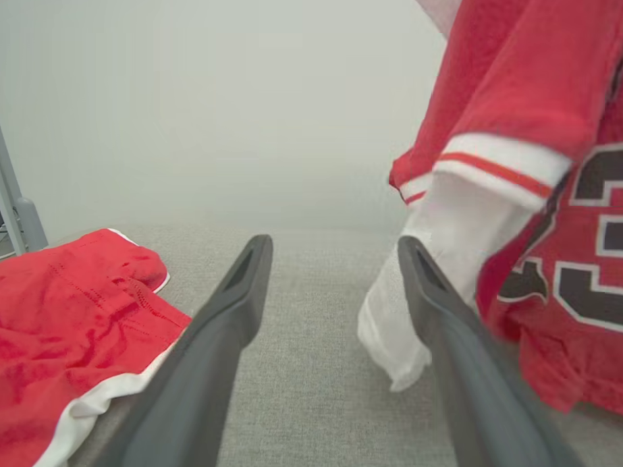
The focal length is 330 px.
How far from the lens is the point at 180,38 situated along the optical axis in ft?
1.99

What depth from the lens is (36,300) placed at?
244 mm

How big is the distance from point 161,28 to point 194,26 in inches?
2.42

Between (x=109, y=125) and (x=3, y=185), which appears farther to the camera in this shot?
(x=3, y=185)

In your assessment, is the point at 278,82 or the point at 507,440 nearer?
the point at 507,440

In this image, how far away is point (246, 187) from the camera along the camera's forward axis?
733mm

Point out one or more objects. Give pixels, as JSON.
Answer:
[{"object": "jersey", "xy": [616, 220]}]

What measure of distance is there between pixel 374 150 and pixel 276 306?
46.3cm

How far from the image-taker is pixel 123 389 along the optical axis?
0.688 ft

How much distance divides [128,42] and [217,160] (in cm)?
26.1

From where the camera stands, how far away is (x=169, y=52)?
0.62 m

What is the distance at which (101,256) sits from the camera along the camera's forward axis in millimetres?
360

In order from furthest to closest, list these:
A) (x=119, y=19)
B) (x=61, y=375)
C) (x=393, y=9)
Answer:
(x=119, y=19), (x=393, y=9), (x=61, y=375)

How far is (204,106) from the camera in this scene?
25.97 inches

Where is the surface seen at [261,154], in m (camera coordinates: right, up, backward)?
(-0.103, 0.165, -0.694)

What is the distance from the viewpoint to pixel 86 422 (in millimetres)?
191

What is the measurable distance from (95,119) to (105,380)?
66.1cm

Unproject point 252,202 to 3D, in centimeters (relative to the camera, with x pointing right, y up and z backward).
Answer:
(-13.0, 6.8, -74.9)
